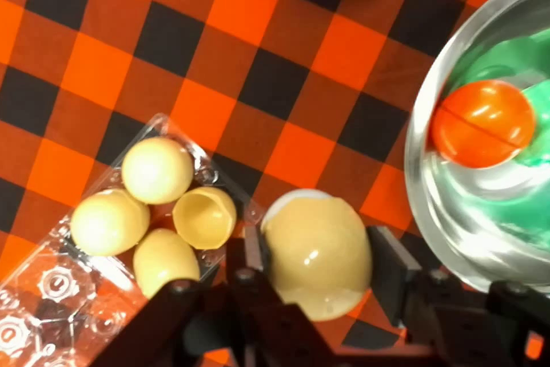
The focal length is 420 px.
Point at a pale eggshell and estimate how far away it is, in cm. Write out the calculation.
Position in the image: (165, 261)
Edges: (134, 270), (191, 249)
Size in the image = √((191 - 134)² + (270 - 249)²) = 61 px
Real size ≈ 4.1 cm
Distance from the camera = focal length × real size / size in the image = 420 × 4.1 / 61 = 28.2 cm
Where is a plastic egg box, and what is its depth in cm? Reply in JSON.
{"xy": [28, 339], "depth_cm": 34.7}
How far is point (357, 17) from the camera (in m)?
0.29
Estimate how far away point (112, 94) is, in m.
0.31
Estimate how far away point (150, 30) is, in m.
0.30
